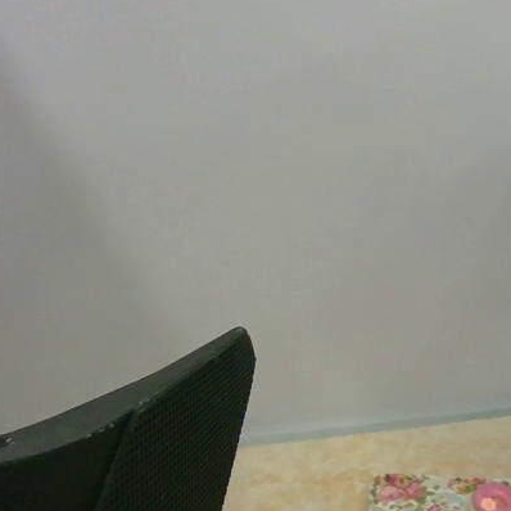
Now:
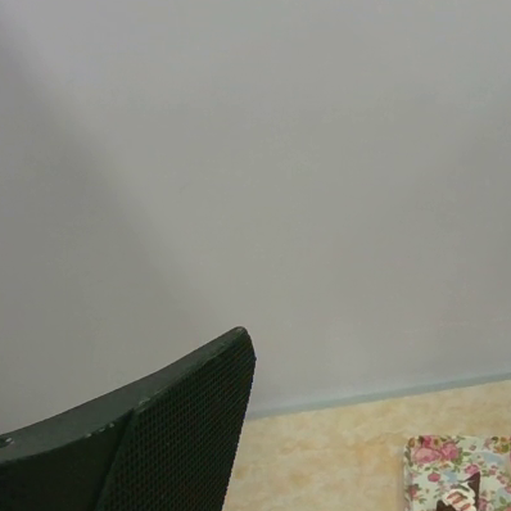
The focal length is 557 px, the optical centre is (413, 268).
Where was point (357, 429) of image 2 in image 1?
[326, 463]
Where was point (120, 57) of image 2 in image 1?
[121, 99]
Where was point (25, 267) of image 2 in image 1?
[8, 292]
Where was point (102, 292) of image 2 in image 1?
[83, 319]
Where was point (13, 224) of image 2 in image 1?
[1, 250]
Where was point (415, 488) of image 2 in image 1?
out of view
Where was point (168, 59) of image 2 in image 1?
[168, 104]
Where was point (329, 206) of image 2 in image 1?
[312, 248]
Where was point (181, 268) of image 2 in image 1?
[164, 300]
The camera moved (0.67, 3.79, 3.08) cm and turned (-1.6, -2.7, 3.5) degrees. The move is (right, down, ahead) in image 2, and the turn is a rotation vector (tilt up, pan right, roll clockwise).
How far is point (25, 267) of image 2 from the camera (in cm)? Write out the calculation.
In image 1: (8, 292)
Lens distortion: too large to triangulate
Depth ≈ 61.9 cm
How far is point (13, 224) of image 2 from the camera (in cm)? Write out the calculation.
In image 1: (1, 250)
Lens distortion: too large to triangulate
Depth ≈ 59.5 cm
